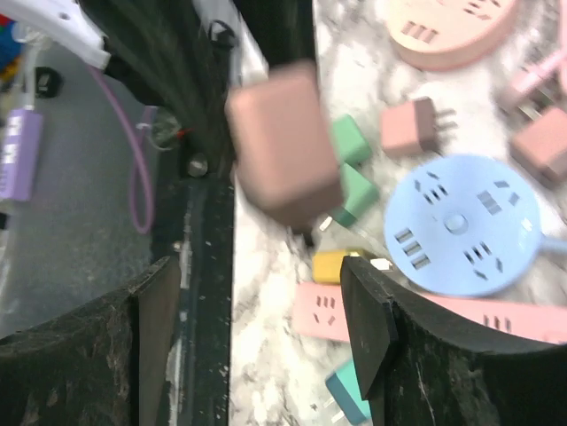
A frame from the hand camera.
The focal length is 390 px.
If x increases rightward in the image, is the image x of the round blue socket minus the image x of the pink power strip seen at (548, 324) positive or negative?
Negative
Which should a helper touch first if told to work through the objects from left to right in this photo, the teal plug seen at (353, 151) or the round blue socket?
The teal plug
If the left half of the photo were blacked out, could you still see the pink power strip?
Yes
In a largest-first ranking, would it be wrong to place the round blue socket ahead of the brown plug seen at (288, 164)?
No
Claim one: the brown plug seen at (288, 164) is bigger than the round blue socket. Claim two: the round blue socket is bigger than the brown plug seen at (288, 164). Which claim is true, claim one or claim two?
Claim two
